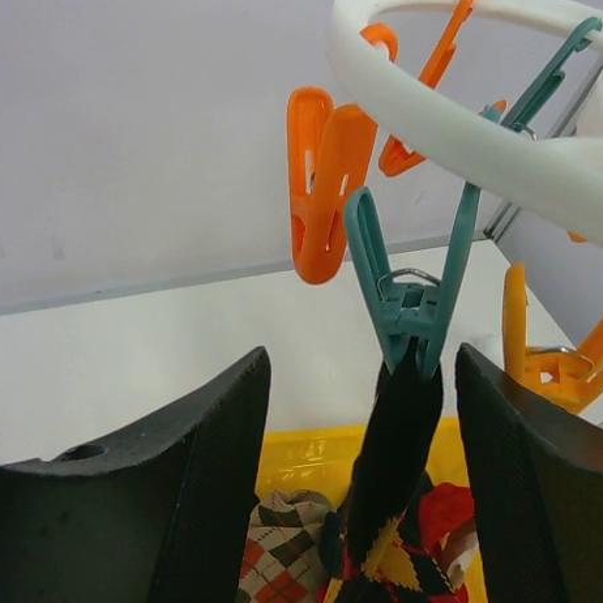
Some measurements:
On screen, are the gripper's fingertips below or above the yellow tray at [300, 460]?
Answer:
above
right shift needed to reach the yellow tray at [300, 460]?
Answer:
no
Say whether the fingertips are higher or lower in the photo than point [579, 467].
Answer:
higher
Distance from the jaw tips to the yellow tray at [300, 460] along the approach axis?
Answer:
roughly 12.2 cm
